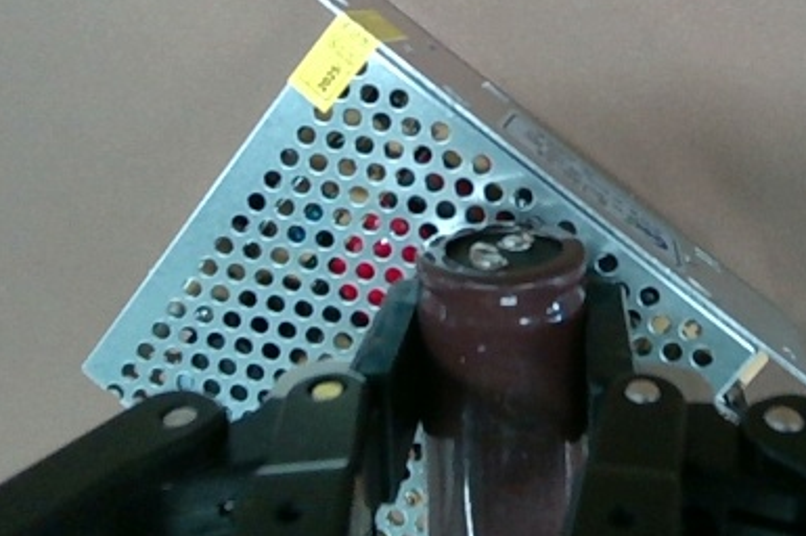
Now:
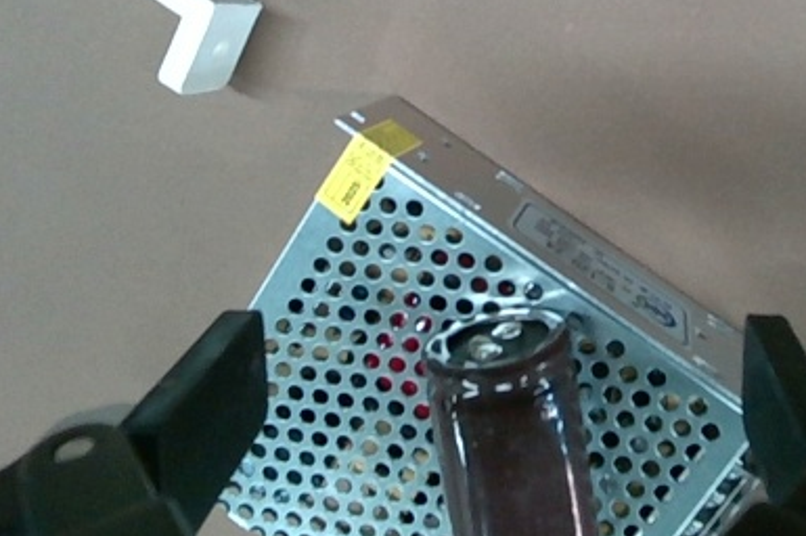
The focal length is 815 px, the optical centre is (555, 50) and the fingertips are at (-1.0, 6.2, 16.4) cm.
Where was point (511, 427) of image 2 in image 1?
[509, 345]
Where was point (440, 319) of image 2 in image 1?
[418, 223]
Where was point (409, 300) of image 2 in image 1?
[384, 200]
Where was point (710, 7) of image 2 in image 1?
out of view
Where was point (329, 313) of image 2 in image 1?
[294, 210]
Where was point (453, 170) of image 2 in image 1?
[439, 69]
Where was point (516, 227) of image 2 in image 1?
[506, 130]
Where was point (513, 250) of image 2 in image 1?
[505, 150]
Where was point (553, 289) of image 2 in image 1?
[546, 197]
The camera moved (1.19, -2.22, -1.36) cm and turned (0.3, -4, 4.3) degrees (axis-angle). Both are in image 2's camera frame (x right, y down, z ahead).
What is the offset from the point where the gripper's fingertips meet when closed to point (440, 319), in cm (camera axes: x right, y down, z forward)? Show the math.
In image 1: (418, 223)
Lens distortion: small
Without the rotation = (418, 223) rotated by (-0.3, 4, -4.3) degrees = (489, 234)
Parallax in y = 234 - 319 = -85 px
Pixels from centre = 234 - 50 = 184 px
Depth = (focal length * move down - pixels from centre * move ahead) / parallax = (815 * (-2.22) - 184 * (-1.36)) / (-85) = (-1809.3 - (-250.24)) / (-85) = -1559.06 / (-85) = 18.3 cm
Right of the camera = (x - centre x) * depth / focal length = (440 - 555) * 18.3 / 815 = -2.6 cm
Down from the camera = (y - centre y) * depth / focal length = (319 - 50) * 18.3 / 815 = 6.0 cm
Offset = (right, down, depth) - fingertips = (-2.6, 6.0, 18.3) - (-1.0, 6.2, 16.4) = (-1.6, -0.2, 1.9) cm
Between the fingers? no
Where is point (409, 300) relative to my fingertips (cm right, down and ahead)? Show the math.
In image 1: (384, 200)
Lens distortion: small
Without the rotation = (384, 200) rotated by (-0.3, 4, -4.3) degrees = (454, 213)
Parallax in y = 213 - 300 = -87 px
Pixels from centre = 213 - 50 = 163 px
Depth = (focal length * move down - pixels from centre * move ahead) / parallax = (815 * (-2.22) - 163 * (-1.36)) / (-87) = (-1809.3 - (-221.68)) / (-87) = -1587.62 / (-87) = 18.2 cm
Right of the camera = (x - centre x) * depth / focal length = (409 - 555) * 18.2 / 815 = -3.3 cm
Down from the camera = (y - centre y) * depth / focal length = (300 - 50) * 18.2 / 815 = 5.6 cm
Offset = (right, down, depth) - fingertips = (-3.3, 5.6, 18.2) - (-1.0, 6.2, 16.4) = (-2.3, -0.6, 1.8) cm
Between the fingers? no
